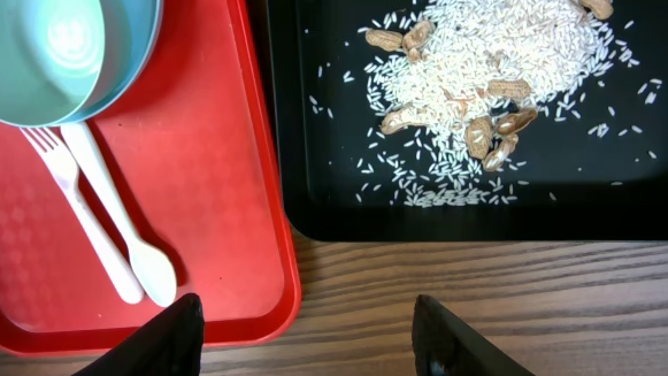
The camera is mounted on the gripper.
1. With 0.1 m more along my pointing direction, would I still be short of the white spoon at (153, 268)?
Yes
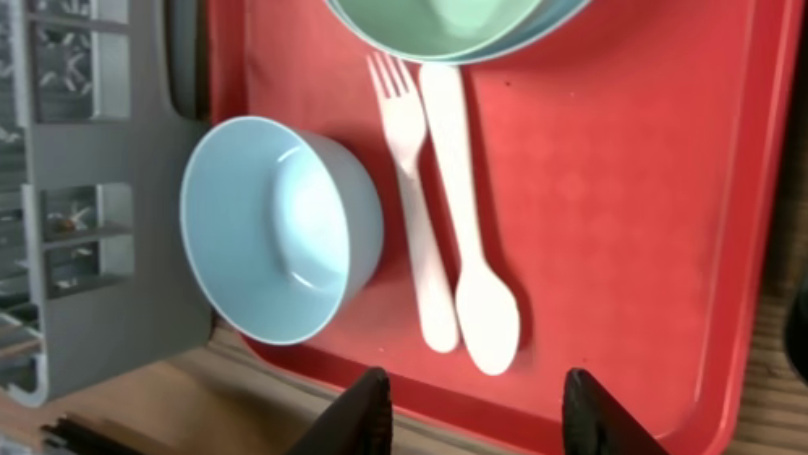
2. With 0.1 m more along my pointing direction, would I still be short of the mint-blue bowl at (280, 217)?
Yes
